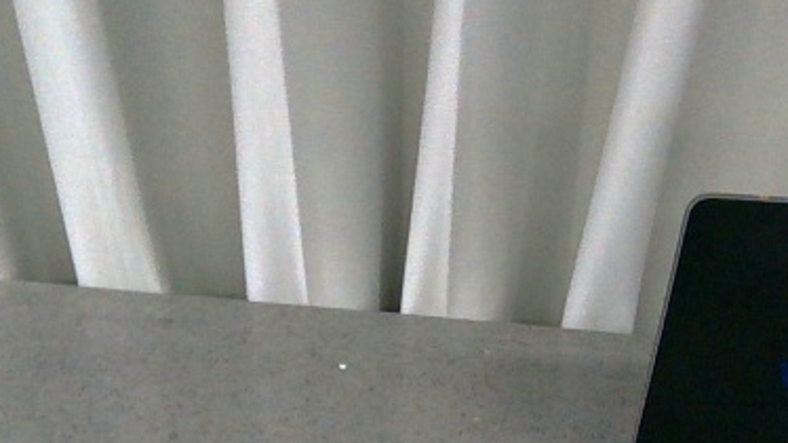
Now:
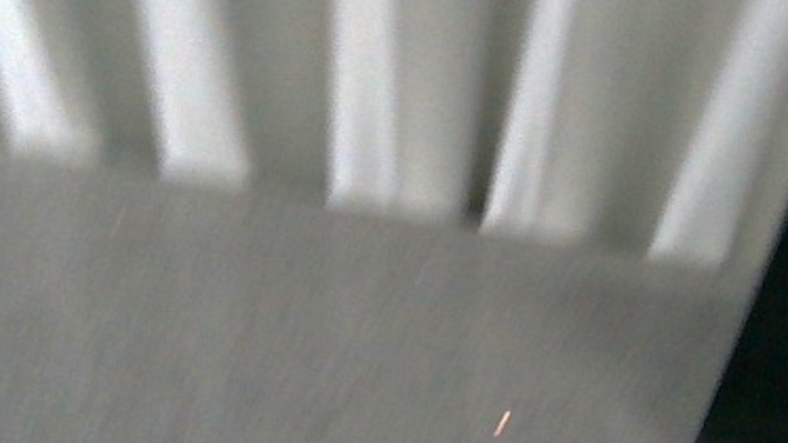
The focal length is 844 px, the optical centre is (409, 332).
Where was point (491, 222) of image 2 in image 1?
[407, 312]
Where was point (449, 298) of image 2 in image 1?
[371, 391]
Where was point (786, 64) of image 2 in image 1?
[664, 144]
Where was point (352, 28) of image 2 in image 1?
[254, 139]
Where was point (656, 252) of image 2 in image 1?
[567, 326]
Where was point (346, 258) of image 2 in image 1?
[266, 360]
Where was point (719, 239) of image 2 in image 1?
[624, 310]
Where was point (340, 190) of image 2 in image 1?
[256, 297]
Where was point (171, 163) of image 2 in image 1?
[84, 280]
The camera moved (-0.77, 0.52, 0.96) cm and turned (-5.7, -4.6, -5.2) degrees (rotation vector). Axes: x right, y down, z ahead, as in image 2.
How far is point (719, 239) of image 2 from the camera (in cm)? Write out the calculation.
Match in image 1: (624, 310)
Lens distortion: small
Without the rotation = (624, 310) rotated by (5.7, 4.6, 5.2) degrees = (704, 247)
Disparity in x = 704 - 719 = -15 px
Pixels from centre = 704 - 409 = 295 px
Depth = (focal length * move right - pixels from centre * move ahead) / disparity = (844 * (-0.77) - 295 * 0.96) / (-15) = (-649.88 - 283.2) / (-15) = -933.08 / (-15) = 62.2 cm
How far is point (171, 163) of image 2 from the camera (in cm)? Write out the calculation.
Match in image 1: (84, 280)
Lens distortion: small
Without the rotation = (84, 280) rotated by (5.7, 4.6, 5.2) degrees = (166, 172)
Disparity in y = 172 - 163 = 9 px, too small to triangulate
Depth ≈ 69.7 cm
